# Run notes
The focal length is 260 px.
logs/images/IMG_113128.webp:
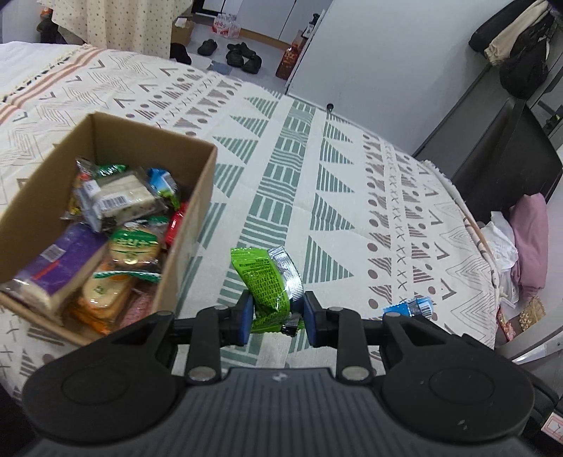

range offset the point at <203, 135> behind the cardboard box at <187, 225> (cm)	19.9
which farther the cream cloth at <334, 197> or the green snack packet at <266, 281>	cream cloth
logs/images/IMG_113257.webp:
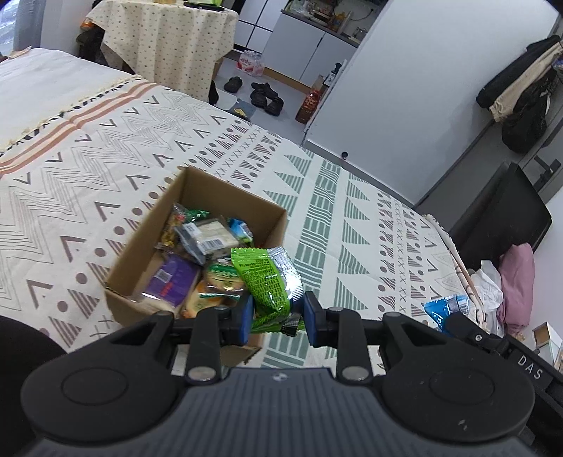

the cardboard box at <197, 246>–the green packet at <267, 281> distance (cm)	17.4
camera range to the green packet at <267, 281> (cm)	14.1
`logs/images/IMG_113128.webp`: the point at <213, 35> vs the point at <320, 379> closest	point at <320, 379>
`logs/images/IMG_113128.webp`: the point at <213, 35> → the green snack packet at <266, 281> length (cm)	251.0
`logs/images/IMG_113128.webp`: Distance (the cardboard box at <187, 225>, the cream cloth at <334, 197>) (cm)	27.0
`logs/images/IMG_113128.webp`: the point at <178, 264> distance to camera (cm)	18.0
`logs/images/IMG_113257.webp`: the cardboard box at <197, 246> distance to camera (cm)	29.1
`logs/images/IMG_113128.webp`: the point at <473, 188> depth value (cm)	54.8
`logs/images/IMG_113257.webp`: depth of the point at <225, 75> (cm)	193.8
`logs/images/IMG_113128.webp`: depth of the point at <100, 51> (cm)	43.2
